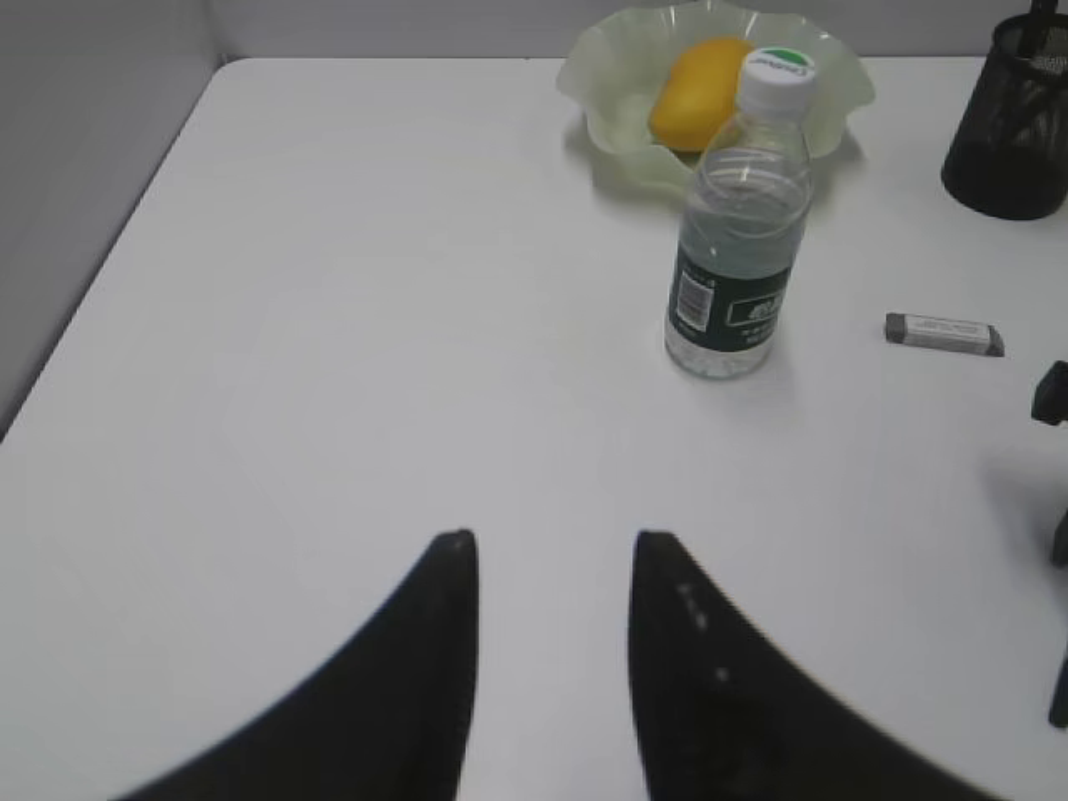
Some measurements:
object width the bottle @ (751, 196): 2.2 in
